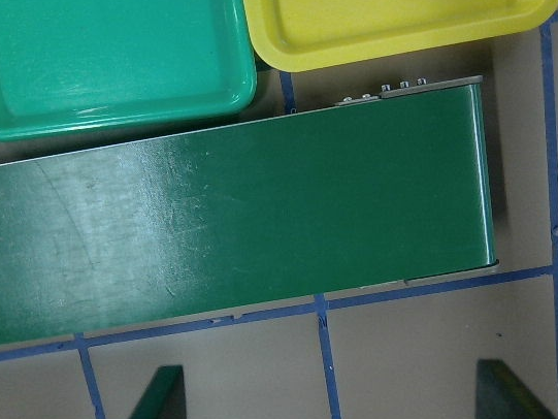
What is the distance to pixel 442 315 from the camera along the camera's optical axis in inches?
18.88

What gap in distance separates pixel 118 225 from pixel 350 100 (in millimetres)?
211

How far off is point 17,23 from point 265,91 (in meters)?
0.23

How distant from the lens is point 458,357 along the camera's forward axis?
0.49 meters

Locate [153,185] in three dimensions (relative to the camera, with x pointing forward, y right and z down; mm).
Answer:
(385, -100, -19)

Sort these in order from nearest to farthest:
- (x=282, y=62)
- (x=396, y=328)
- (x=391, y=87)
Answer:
(x=282, y=62)
(x=391, y=87)
(x=396, y=328)

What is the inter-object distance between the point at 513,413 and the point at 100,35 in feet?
1.40

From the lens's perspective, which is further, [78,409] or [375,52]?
[78,409]

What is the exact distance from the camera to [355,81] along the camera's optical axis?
0.43 metres

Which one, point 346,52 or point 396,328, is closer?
point 346,52

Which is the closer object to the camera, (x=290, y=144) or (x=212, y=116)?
(x=290, y=144)

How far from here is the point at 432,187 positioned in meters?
0.38

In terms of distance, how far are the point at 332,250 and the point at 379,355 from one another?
0.16m

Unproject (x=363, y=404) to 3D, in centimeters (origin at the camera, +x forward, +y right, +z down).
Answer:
(50.2, 8.8, 20.3)

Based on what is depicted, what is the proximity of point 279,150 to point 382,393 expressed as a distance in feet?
0.95

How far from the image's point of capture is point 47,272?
40.0 centimetres

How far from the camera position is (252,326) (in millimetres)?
482

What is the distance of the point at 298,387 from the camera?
1.633ft

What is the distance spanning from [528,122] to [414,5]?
0.15 meters

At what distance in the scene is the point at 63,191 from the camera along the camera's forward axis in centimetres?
38.8

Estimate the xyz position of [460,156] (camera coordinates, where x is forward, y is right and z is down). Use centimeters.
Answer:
(37.5, 14.4, -4.2)

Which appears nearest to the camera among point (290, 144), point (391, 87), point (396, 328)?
point (290, 144)

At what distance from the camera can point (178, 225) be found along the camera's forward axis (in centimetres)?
39.1
